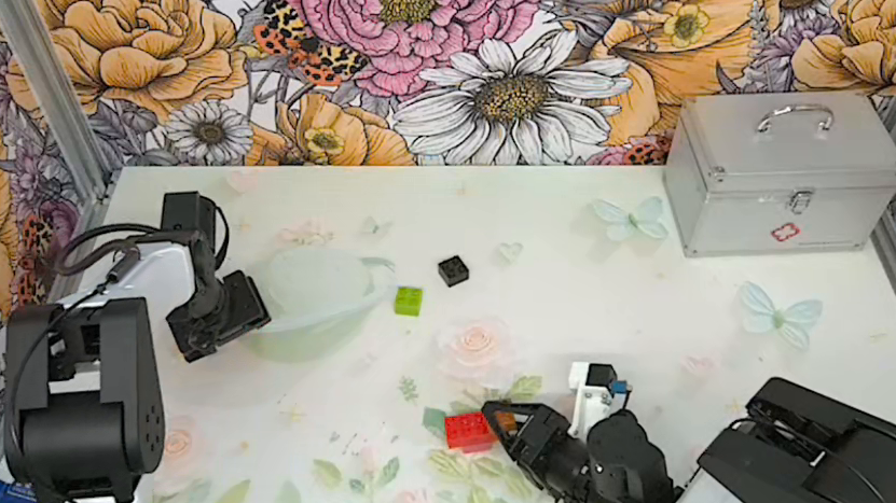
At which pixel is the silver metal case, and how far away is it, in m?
(780, 173), 1.063 m
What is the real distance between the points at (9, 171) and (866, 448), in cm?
100.6
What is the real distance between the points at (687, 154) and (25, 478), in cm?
85.9
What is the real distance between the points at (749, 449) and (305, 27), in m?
0.78
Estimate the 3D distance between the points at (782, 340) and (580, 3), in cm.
50.7
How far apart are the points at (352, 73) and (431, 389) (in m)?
0.45
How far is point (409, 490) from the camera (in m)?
0.93
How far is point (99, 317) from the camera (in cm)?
58.1
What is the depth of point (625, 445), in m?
0.76
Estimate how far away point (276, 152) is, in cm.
125.2
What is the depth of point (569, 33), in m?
1.09
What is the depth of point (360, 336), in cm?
105.9
